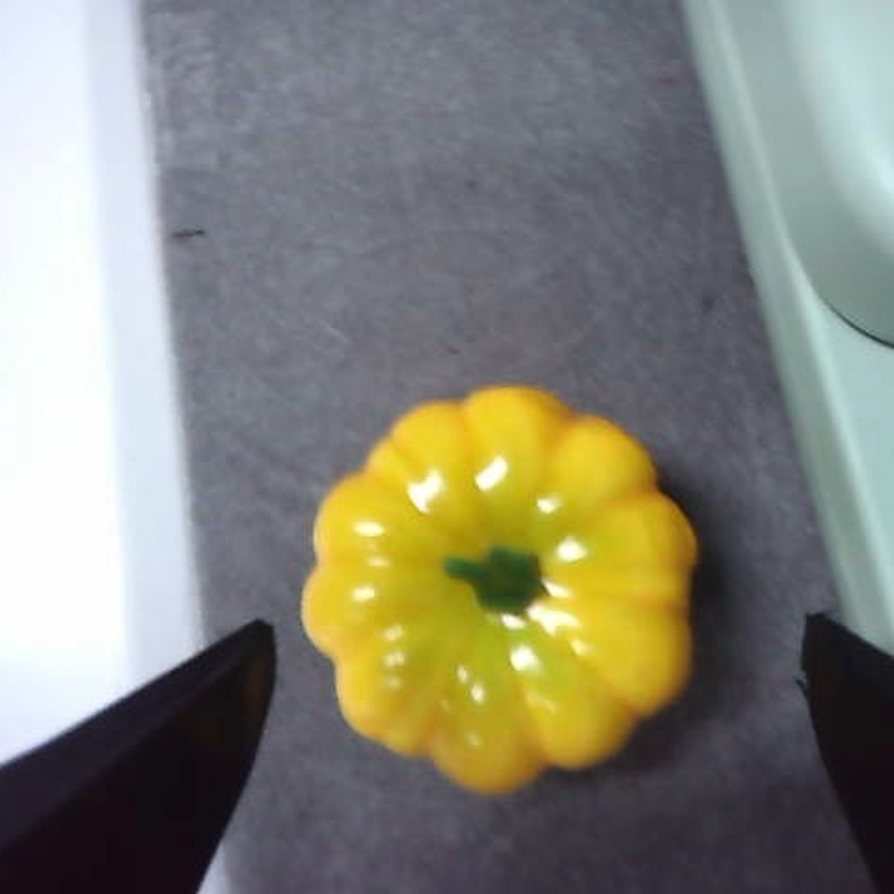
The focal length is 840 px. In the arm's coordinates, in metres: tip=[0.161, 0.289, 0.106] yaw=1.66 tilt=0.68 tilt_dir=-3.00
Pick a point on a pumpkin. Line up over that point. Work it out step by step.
Pumpkin: at (500, 587)
Where the gripper would land: (548, 659)
Offset right in the picture ~ -0.009 m
Offset up in the picture ~ 0.013 m
Picture right, in the arm's axes = (cos(yaw), sin(yaw)) = (cos(1.66), sin(1.66)) = (-0.089, 0.996)
Picture up, in the arm's axes = (-sin(yaw), cos(yaw)) = (-0.996, -0.089)
Move = offset right * picture right + offset up * picture up = -0.009 * (-0.089, 0.996) + 0.013 * (-0.996, -0.089) = (-0.012, -0.010) m
Target = tip + move = (0.161, 0.289) + (-0.012, -0.010) = (0.149, 0.279) m
Distance to move = sqrt((-0.012)**2 + (-0.010)**2) = 0.016 m
Lined up already (within 0.02 m)? 0.016 < 0.02, so yes
